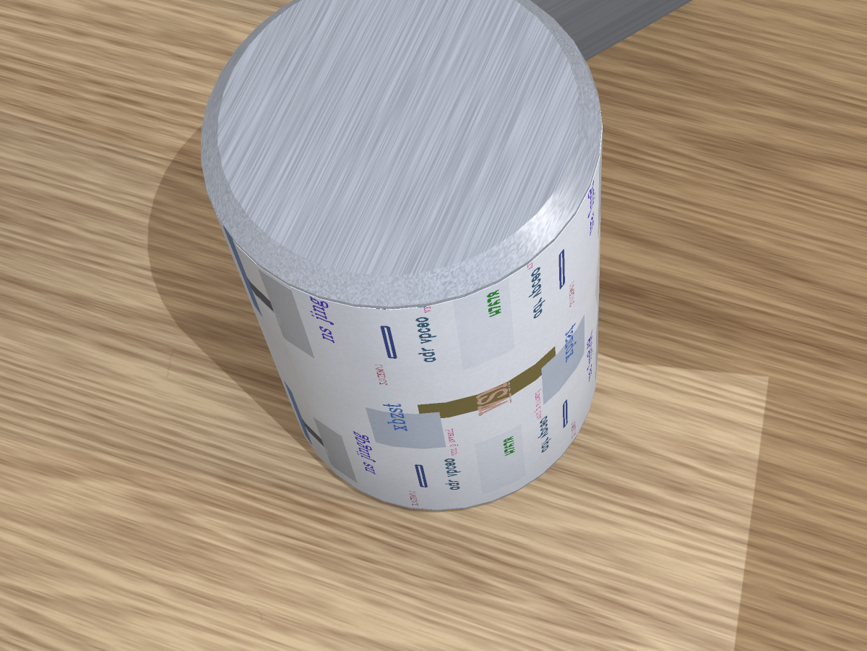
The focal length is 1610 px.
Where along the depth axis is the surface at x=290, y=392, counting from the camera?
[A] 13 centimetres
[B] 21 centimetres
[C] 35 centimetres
[C] 35 centimetres

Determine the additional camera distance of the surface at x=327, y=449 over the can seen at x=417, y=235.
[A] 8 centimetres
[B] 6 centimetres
[A] 8 centimetres

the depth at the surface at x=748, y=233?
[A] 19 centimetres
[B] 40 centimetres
[B] 40 centimetres

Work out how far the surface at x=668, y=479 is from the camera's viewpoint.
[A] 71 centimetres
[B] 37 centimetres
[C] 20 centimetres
[B] 37 centimetres

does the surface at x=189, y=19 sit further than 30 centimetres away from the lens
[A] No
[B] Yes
[B] Yes

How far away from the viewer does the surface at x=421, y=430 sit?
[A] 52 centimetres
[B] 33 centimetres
[B] 33 centimetres

